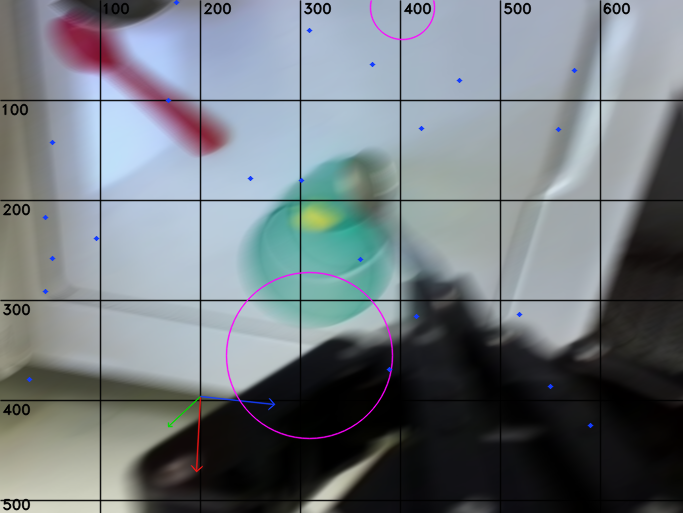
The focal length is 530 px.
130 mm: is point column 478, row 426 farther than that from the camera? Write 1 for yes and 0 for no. 0
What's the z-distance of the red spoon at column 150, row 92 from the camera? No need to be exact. 432 mm.
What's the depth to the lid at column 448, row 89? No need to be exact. 418 mm.
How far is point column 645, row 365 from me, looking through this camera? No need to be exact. 116 mm.
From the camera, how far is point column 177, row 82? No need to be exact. 434 mm.
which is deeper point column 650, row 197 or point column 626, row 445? Point column 650, row 197.
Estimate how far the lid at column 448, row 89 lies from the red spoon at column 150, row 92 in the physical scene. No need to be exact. 240 mm.
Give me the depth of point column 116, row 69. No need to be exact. 428 mm.
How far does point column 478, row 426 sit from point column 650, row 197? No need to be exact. 1455 mm.
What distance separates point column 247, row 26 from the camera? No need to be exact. 414 mm.
